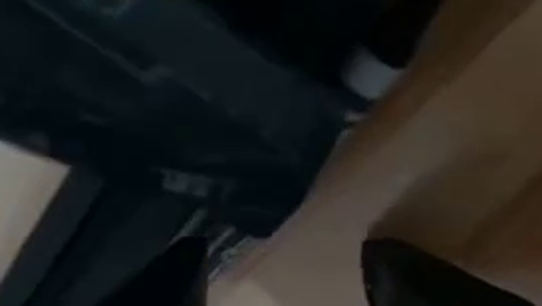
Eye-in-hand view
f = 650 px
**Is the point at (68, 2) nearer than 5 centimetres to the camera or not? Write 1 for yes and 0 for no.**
0

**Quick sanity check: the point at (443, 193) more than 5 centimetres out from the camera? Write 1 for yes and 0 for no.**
1

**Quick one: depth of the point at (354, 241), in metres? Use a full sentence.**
In this image, the depth of the point at (354, 241) is roughly 0.109 metres.

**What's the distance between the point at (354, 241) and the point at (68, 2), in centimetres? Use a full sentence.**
The distance of the point at (354, 241) from the point at (68, 2) is about 6.0 centimetres.

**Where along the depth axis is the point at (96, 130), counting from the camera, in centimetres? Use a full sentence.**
In this image, the depth of the point at (96, 130) is roughly 7.4 centimetres.

